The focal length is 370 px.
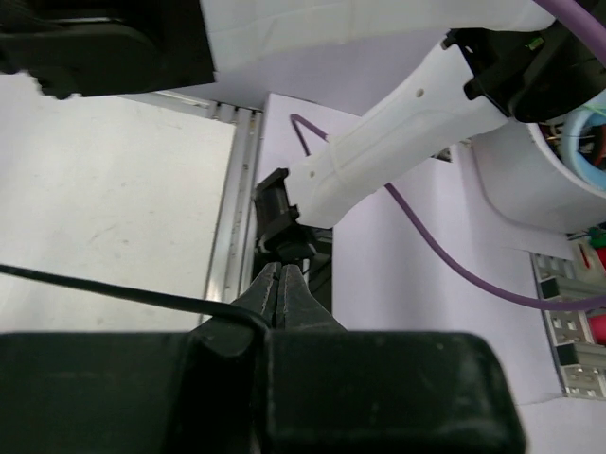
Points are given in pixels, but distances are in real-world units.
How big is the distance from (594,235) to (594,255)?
0.046 meters

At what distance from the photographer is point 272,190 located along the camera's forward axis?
39.1 centimetres

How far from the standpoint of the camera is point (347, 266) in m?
0.541

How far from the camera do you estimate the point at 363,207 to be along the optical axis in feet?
1.956

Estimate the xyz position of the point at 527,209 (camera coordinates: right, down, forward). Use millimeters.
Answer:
(394, -36, 626)

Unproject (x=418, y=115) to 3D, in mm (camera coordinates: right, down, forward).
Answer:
(90, -85, 274)

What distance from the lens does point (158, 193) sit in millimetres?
504

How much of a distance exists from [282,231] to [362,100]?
37.7cm

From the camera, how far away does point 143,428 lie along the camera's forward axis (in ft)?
0.096

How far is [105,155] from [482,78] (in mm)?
466

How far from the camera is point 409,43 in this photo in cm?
53.4

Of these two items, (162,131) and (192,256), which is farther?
(162,131)

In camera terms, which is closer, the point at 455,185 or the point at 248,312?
the point at 248,312

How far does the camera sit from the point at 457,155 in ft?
2.335

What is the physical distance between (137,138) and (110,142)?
0.037 m

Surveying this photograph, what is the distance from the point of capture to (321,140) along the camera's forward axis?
62.7 centimetres
